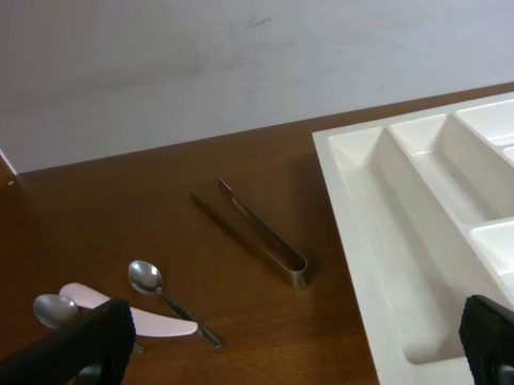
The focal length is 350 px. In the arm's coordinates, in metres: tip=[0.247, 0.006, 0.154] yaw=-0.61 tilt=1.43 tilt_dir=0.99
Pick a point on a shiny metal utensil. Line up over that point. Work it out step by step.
Shiny metal utensil: at (57, 310)
Going straight down, the gripper lands: below the picture
Error right in the picture ≈ -0.258 m
Error up in the picture ≈ 0.143 m
Picture right, in the arm's axes = (cos(yaw), sin(yaw)) = (cos(-0.61), sin(-0.61)) = (0.820, -0.573)
Picture up, in the arm's axes = (-sin(yaw), cos(yaw)) = (0.573, 0.820)
Move = error right * picture right + error up * picture up = -0.258 * (0.820, -0.573) + 0.143 * (0.573, 0.820) = (-0.130, 0.265) m
New position = tip + move = (0.247, 0.006) + (-0.130, 0.265) = (0.117, 0.271) m
Distance to move = sqrt((-0.130)^2 + 0.265^2) = 0.295 m
Lined up before the move (within 0.02 m)? 0.295 >= 0.02, so no
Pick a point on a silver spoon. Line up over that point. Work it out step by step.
Silver spoon: at (145, 277)
Going straight down, the gripper lands: below the picture
Error right in the picture ≈ -0.179 m
Error up in the picture ≈ 0.172 m
Picture right, in the arm's axes = (cos(yaw), sin(yaw)) = (cos(-0.61), sin(-0.61)) = (0.820, -0.573)
Picture up, in the arm's axes = (-sin(yaw), cos(yaw)) = (0.573, 0.820)
Move = error right * picture right + error up * picture up = -0.179 * (0.820, -0.573) + 0.172 * (0.573, 0.820) = (-0.048, 0.244) m
New position = tip + move = (0.247, 0.006) + (-0.048, 0.244) = (0.199, 0.250) m
Distance to move = sqrt((-0.048)^2 + 0.244^2) = 0.249 m
Lined up before the move (within 0.02 m)? 0.249 >= 0.02, so no
